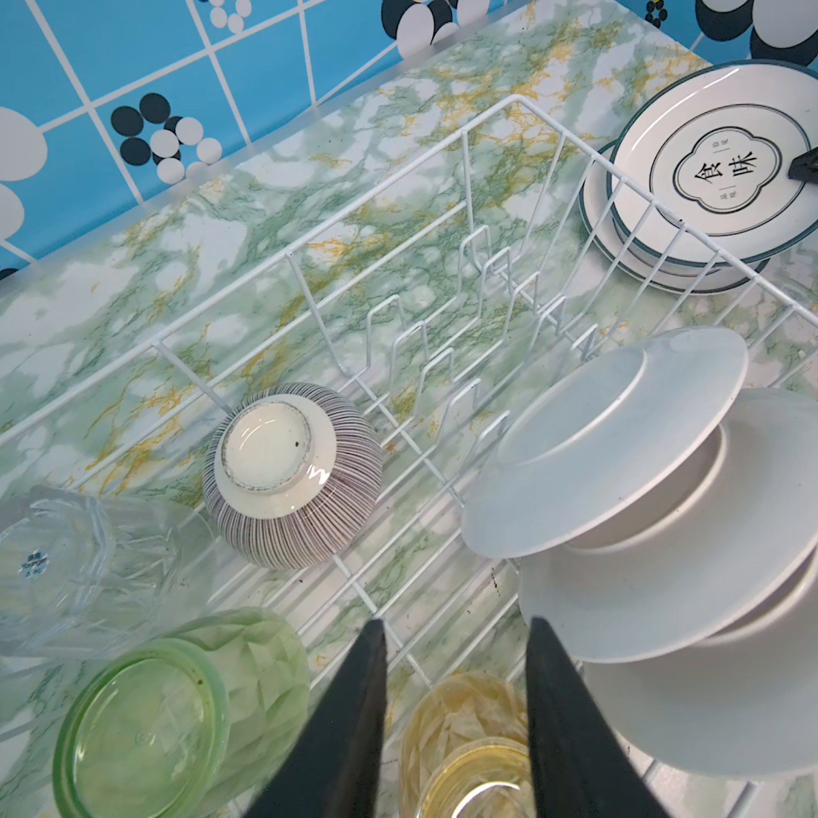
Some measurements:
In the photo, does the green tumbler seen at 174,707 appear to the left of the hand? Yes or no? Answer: yes
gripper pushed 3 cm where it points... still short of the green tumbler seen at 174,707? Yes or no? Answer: yes
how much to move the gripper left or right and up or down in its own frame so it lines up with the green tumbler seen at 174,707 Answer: left: 11.0 cm, down: 10.3 cm
